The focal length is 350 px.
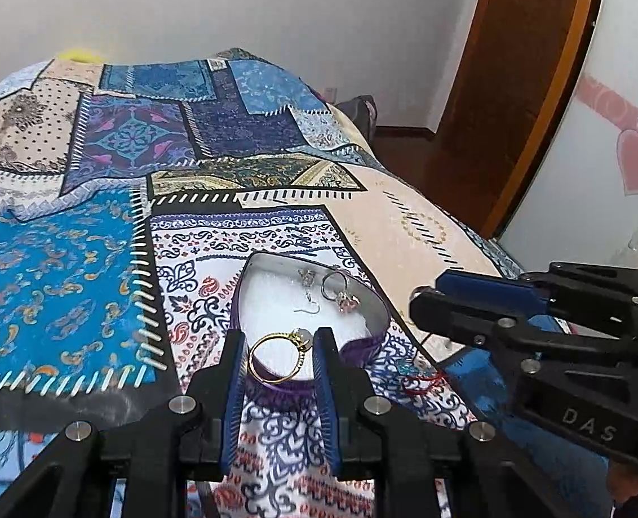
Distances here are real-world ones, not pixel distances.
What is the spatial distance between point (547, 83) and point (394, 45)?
867 mm

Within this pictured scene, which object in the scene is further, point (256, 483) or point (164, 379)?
point (164, 379)

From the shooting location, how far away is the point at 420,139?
2183 mm

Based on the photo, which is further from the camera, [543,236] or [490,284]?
[543,236]

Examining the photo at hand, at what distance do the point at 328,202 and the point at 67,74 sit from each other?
62.4 centimetres

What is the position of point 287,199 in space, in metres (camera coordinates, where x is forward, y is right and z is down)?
(0.339, -0.031, -0.060)

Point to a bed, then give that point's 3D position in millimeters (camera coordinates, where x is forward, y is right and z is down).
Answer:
(224,183), at (334, -95, -77)

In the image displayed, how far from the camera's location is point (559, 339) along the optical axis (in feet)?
0.319

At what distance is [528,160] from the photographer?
3.380 feet

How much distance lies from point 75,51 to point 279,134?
106.8cm

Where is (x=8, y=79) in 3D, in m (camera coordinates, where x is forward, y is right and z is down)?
(0.397, -0.593, -0.354)

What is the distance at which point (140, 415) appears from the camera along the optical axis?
160 mm

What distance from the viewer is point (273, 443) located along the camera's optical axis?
0.164 meters

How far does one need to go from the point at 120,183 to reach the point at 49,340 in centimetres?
23.8

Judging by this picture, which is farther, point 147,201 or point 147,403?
point 147,201

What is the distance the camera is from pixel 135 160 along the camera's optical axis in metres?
0.433

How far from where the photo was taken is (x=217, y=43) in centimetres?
121.6

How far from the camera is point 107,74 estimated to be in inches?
22.45

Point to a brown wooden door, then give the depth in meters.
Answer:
(523, 36), 1.352 meters
